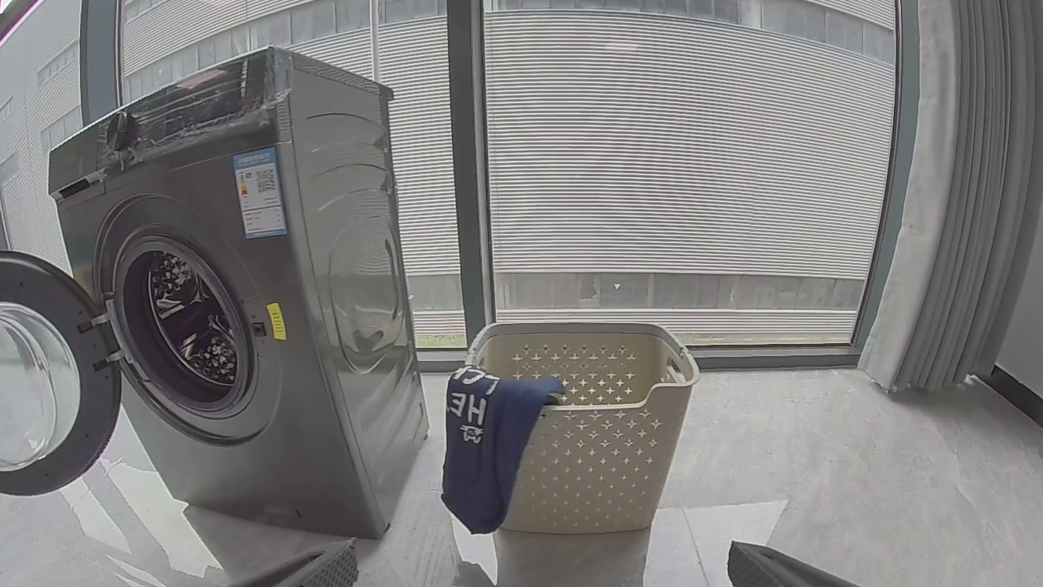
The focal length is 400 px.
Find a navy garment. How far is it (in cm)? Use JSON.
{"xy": [493, 414], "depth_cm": 56.4}
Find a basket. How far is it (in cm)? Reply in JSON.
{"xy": [600, 451], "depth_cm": 63.8}
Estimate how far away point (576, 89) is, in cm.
102.6
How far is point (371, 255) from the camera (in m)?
0.683
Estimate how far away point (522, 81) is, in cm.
101.7
